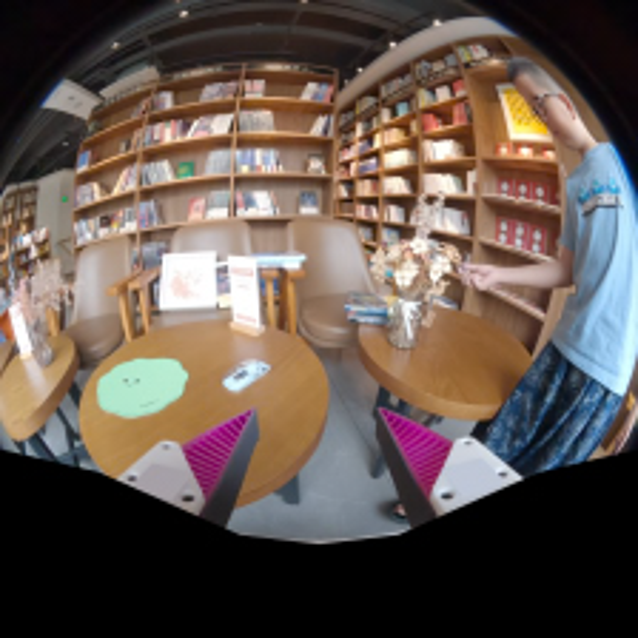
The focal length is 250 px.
Point (351, 123) is how far from the camera, in cm? Leave out the unit. -> 340.1
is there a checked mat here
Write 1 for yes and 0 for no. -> 0
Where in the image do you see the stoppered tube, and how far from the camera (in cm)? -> not in view
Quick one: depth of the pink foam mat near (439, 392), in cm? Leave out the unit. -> not in view
how far away is point (246, 323) from the round wooden bench near (172, 428)
[cm] Leave out the unit. -> 39.7
So how far away from us is the green mat in this picture, in cm? Leave out the unit. -> 42.6
